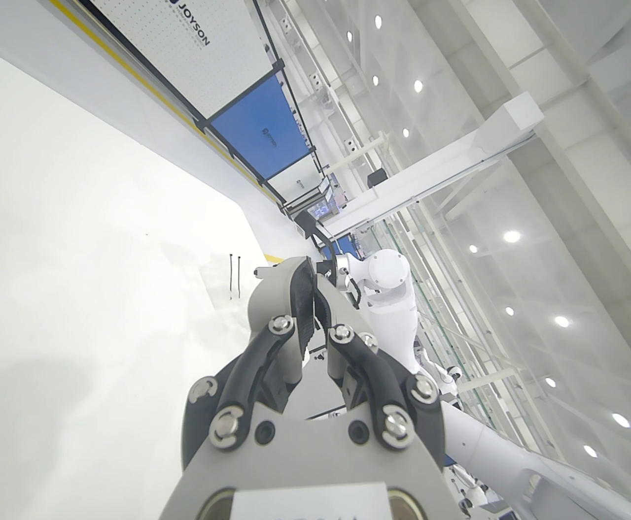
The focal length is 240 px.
**Can you tell how far point [249, 103] is from the camera?
[A] 146 cm
[B] 64 cm
[C] 220 cm
[D] 96 cm**
C

**Estimate how far point [173, 305] lies from point [232, 97] in the physical scene.
[A] 1609 cm
[B] 470 cm
[C] 254 cm
[D] 870 cm**
C

**So how far is point [249, 103] from point [485, 280]?
[A] 944 cm
[B] 1886 cm
[C] 472 cm**
C

**Which is more close to camera, point [288, 122] or point [232, 97]?
[A] point [288, 122]
[B] point [232, 97]**
B

**how far away is point [485, 280] from the camera in this shot
[A] 218 cm
[B] 417 cm**
B

**Depth order question: does point [183, 296] come after point [272, 98] going away from the camera?
[A] Yes
[B] No**
B

**At what distance from the camera does point [173, 305] appear?
[A] 34 cm
[B] 52 cm
[C] 80 cm
[D] 124 cm**
A

